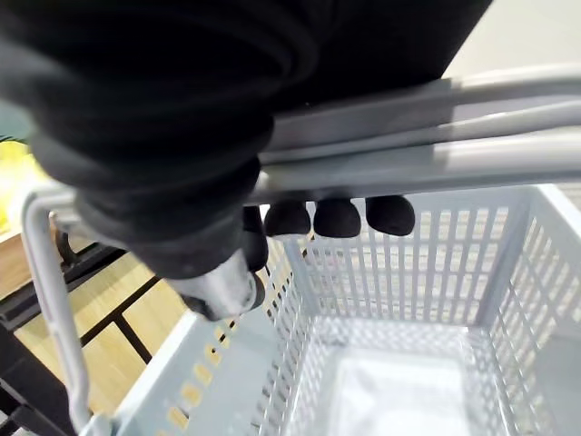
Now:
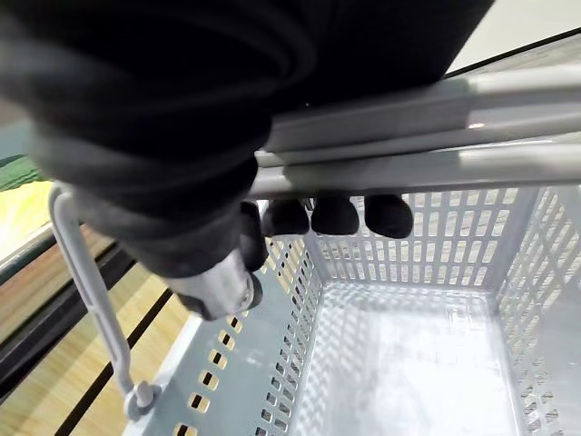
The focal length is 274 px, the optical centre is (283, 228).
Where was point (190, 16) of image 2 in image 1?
on the gripper
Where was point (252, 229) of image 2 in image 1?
on the gripper
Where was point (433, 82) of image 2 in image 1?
on the gripper
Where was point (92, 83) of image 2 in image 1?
on the gripper
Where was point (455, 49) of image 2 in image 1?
on the gripper
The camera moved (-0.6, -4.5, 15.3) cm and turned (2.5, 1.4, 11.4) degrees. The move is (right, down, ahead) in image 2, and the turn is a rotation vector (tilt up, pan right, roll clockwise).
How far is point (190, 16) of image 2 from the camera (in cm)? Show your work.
Match in image 1: it moves with the camera, so can't triangulate
Depth: about 3.9 cm
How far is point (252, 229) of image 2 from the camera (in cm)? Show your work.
Match in image 1: it moves with the camera, so can't triangulate
Depth: about 10.3 cm
